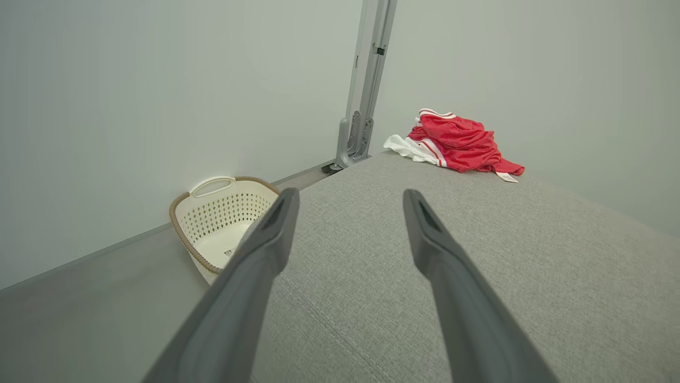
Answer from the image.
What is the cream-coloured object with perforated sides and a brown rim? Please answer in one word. Basket
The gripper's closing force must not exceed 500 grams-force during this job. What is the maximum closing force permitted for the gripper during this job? The maximum permitted closing force is 500 grams-force.
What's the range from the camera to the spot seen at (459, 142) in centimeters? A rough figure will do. Around 45 centimeters.
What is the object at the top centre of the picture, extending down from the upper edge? It is a metal post standing in front of the wall.
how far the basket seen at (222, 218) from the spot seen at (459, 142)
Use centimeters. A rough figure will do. Straight line: 60 centimeters.
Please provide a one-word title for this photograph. Laundry
